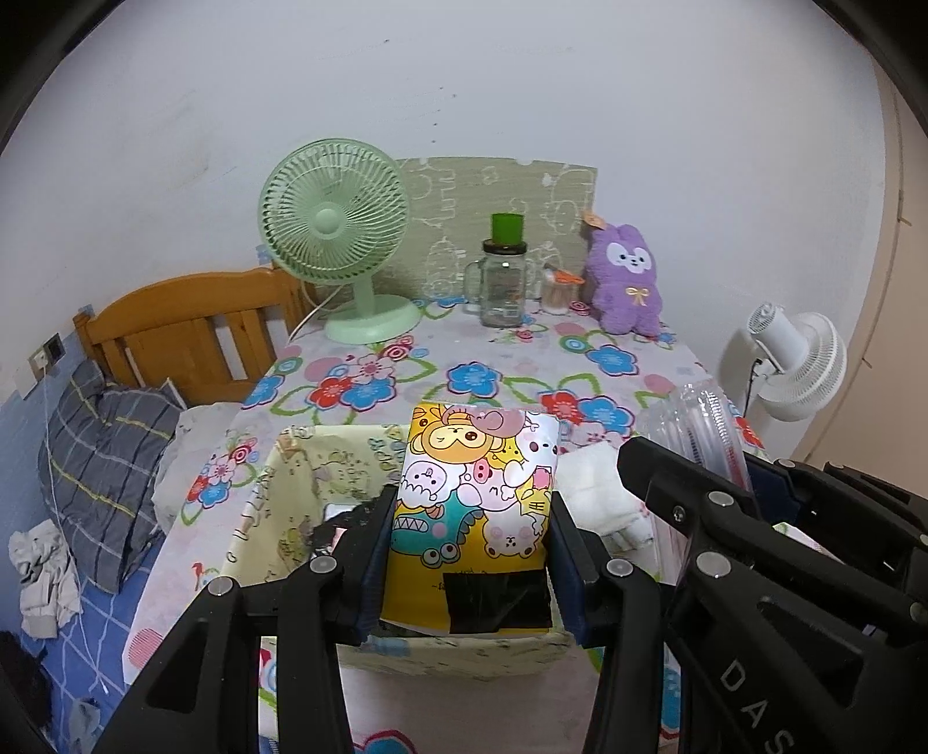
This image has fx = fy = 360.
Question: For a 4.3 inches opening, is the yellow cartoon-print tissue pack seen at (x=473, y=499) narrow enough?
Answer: yep

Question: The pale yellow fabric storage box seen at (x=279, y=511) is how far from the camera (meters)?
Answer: Maybe 0.218 meters.

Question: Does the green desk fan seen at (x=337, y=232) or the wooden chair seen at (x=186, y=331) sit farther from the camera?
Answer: The wooden chair is further away.

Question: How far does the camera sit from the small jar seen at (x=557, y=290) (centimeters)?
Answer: Roughly 60.5 centimeters from the viewpoint.

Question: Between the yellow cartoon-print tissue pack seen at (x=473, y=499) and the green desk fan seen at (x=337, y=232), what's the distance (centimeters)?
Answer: About 42.4 centimeters apart.

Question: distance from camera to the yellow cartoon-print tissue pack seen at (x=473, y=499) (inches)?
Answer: 4.0 inches.

